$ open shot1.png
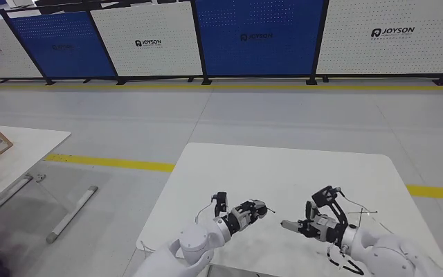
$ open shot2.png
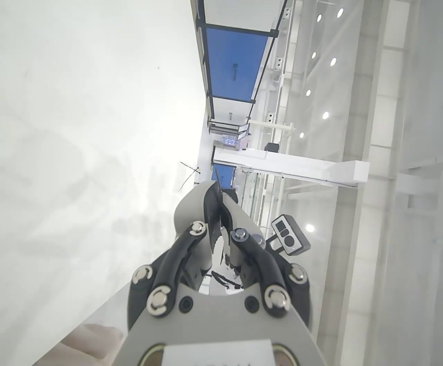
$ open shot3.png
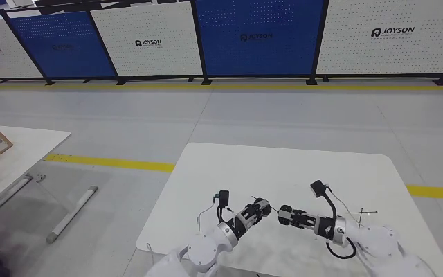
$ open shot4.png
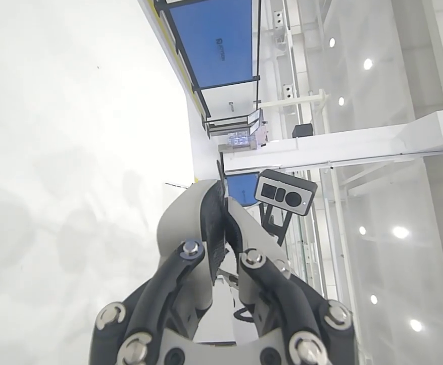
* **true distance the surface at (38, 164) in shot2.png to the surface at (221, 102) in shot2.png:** 389.4 cm
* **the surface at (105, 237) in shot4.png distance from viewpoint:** 25.1 cm
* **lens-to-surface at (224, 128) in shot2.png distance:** 431.5 cm
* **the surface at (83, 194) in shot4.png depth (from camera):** 22.9 cm
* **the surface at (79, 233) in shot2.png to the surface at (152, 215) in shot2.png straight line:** 17.0 cm
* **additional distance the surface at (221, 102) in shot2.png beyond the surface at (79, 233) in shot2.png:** 330.8 cm
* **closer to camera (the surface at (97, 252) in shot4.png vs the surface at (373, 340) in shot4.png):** The surface at (97, 252) in shot4.png
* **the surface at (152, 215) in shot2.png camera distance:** 32.3 cm
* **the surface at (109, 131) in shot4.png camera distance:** 29.2 cm
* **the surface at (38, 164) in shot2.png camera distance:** 11.0 cm
